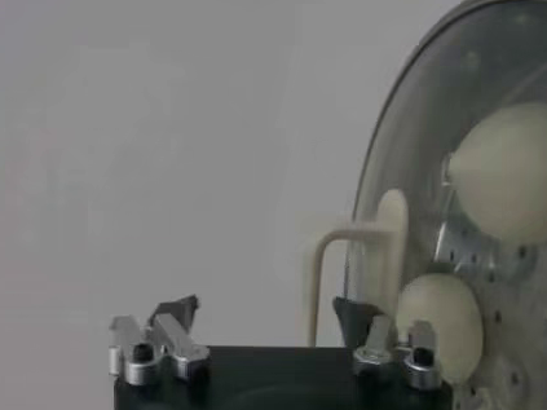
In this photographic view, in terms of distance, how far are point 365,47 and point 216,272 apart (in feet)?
0.995

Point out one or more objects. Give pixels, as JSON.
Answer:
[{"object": "handle", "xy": [389, 229]}]

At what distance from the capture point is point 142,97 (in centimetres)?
45.7

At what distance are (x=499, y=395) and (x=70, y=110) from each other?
1.504 feet

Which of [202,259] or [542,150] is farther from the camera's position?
[202,259]

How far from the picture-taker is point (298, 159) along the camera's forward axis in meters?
0.479

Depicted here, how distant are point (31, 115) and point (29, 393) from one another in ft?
1.020

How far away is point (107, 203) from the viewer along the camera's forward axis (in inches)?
18.06

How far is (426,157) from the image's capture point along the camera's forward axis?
293 millimetres

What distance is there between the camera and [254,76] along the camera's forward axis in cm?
47.0

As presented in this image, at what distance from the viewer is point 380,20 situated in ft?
1.586

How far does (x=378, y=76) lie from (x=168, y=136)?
0.803 feet

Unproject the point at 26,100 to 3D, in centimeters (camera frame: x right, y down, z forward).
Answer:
(-26.9, -11.4, 44.8)

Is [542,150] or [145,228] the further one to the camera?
[145,228]

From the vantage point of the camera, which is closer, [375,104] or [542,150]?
[542,150]

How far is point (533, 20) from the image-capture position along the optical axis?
20.8 cm

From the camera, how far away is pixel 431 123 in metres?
0.277

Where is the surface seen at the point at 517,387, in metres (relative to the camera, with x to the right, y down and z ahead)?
(0.133, 0.099, 0.236)
